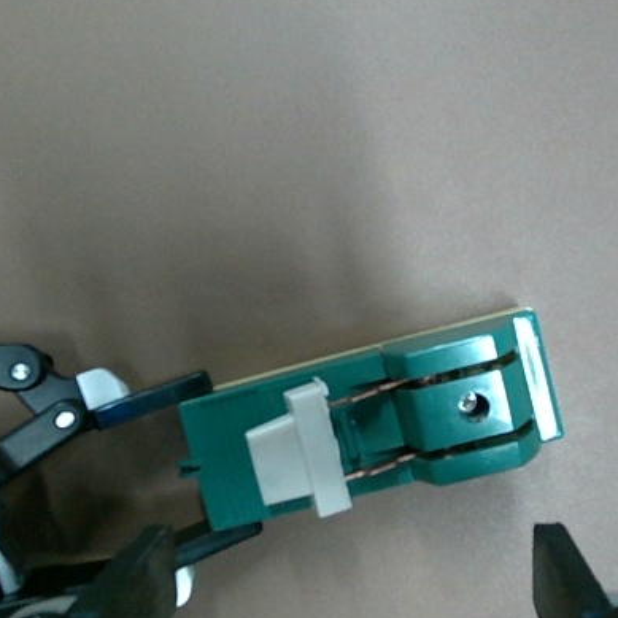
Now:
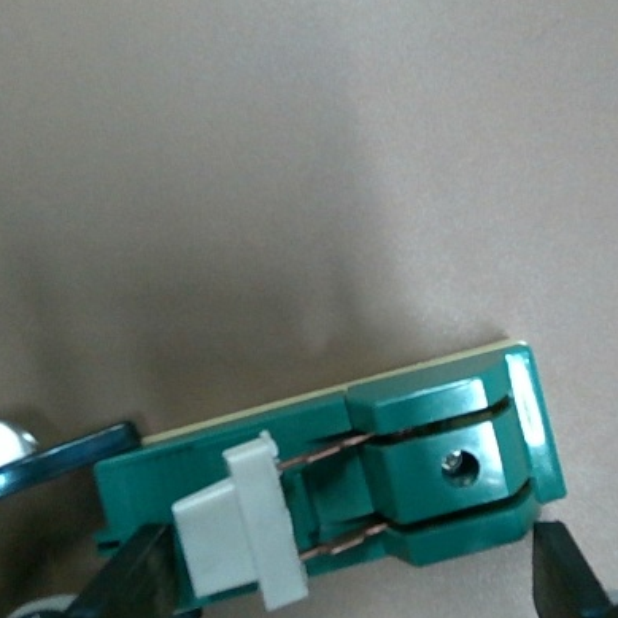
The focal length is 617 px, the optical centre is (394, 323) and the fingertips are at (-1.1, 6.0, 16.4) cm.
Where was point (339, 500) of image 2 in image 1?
[376, 434]
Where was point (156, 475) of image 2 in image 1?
[228, 412]
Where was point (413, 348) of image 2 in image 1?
[436, 314]
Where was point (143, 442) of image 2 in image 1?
[216, 388]
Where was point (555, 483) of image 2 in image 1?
[554, 427]
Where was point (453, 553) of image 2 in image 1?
[468, 476]
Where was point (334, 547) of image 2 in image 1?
[372, 470]
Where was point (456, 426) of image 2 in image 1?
[471, 373]
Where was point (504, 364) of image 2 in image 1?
[512, 325]
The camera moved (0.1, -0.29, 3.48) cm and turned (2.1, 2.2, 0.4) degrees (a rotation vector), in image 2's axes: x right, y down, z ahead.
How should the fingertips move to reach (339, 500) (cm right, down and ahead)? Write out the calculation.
Match in image 1: (376, 434)
Lens distortion: small
Without the rotation = (376, 434) rotated by (-2.1, -2.2, -0.4) degrees = (353, 458)
Shift in y = 458 - 500 = -42 px
Pixels from centre = 458 - 323 = 135 px
Depth = (focal length * move down - pixels from centre * move ahead) / shift = (617 * (-0.29) - 135 * 3.48) / (-42) = (-178.93 - 469.8) / (-42) = -648.73 / (-42) = 15.4 cm
Right of the camera = (x - centre x) * depth / focal length = (339 - 394) * 15.4 / 617 = -1.4 cm
Down from the camera = (y - centre y) * depth / focal length = (500 - 323) * 15.4 / 617 = 4.4 cm
Offset = (right, down, depth) - fingertips = (-1.4, 4.4, 15.4) - (-1.1, 6.0, 16.4) = (-0.3, -1.6, -1.0) cm
Would the fingertips close on that exact spot? maybe
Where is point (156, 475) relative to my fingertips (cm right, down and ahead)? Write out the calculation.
Match in image 1: (228, 412)
Lens distortion: small
Without the rotation = (228, 412) rotated by (-2.1, -2.2, -0.4) degrees = (202, 438)
Shift in x = 202 - 156 = 46 px
Pixels from centre = 202 - 394 = -192 px
Depth = (focal length * move right - pixels from centre * move ahead) / shift = (617 * 0.1 - (-192) * 3.48) / 46 = (61.7 - (-668.16)) / 46 = 729.86 / 46 = 15.9 cm
Right of the camera = (x - centre x) * depth / focal length = (156 - 394) * 15.9 / 617 = -6.1 cm
Down from the camera = (y - centre y) * depth / focal length = (475 - 323) * 15.9 / 617 = 3.9 cm
Offset = (right, down, depth) - fingertips = (-6.1, 3.9, 15.9) - (-1.1, 6.0, 16.4) = (-5.0, -2.1, -0.5) cm
Would the fingertips close on that exact spot? no
